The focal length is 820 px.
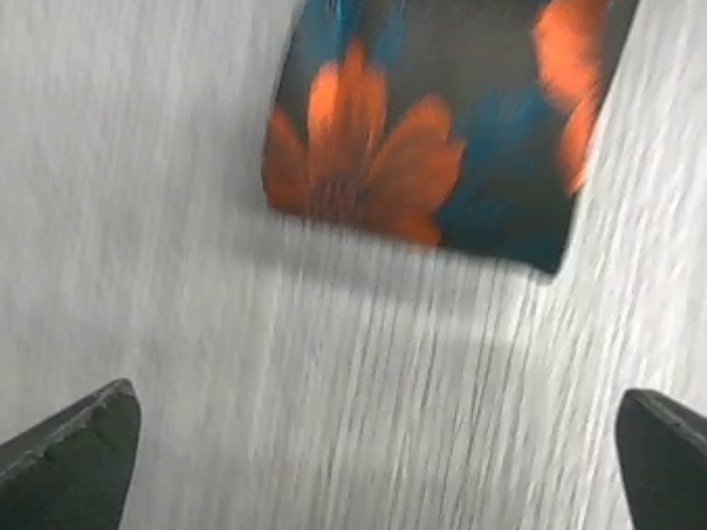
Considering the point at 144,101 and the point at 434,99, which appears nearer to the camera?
the point at 434,99

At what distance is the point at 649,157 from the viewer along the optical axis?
7.52 inches

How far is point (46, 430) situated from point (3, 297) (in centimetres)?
7.1

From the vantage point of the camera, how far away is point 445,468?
0.189m

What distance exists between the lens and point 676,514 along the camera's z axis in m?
0.115

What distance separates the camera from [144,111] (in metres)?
0.186

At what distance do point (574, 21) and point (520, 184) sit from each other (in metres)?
0.031

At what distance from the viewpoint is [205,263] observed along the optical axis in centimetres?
18.6

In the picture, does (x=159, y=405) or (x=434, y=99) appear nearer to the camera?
(x=434, y=99)

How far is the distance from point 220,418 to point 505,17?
106 millimetres

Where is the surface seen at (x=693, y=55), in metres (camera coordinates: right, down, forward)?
(0.081, -0.050, 0.191)

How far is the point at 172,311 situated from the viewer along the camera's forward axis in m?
0.186

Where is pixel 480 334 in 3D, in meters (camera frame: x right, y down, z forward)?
(0.030, 0.016, 0.189)

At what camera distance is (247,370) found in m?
0.187

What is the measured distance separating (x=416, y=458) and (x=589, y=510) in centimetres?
4.4

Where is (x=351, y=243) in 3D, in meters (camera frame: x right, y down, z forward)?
(0.000, -0.005, 0.188)

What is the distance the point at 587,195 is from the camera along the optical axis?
7.51 inches

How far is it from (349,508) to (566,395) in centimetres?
5.7

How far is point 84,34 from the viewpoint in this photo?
0.185m

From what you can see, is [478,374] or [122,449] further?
[478,374]
